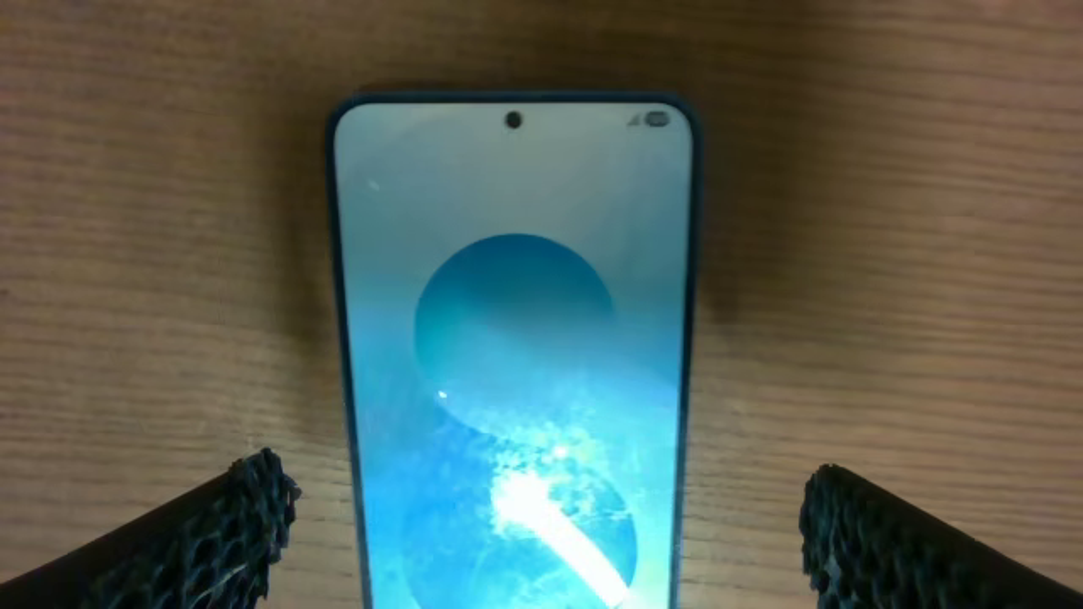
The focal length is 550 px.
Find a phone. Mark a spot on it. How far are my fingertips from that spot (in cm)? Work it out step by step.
Where the fingertips would meet: pixel (540, 499), depth: about 9.5 cm
Phone: pixel (516, 195), depth: about 11.0 cm
Ahead = object depth - fingertip depth = 11.0 - 9.5 = 1.5 cm
Right of the fingertips: about -0.5 cm
Down from the fingertips: about -5.6 cm
Straight-line distance = sqrt(ahead^2 + right^2 + down^2) = sqrt(1.5^2 + (-0.5)^2 + (-5.6)^2) = 5.8 cm
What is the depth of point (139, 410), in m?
0.125
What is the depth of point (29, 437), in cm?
12.5
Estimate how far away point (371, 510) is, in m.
0.124
